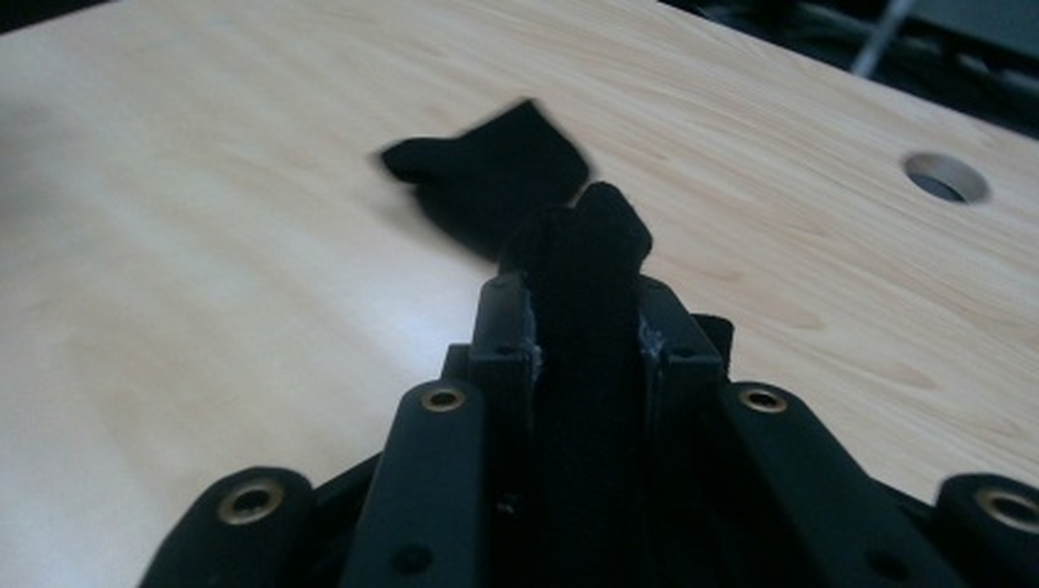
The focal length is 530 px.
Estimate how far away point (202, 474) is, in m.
0.191
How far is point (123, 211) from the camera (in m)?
0.269
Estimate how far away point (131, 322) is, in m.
0.229
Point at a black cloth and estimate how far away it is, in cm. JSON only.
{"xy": [506, 170], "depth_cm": 26.6}
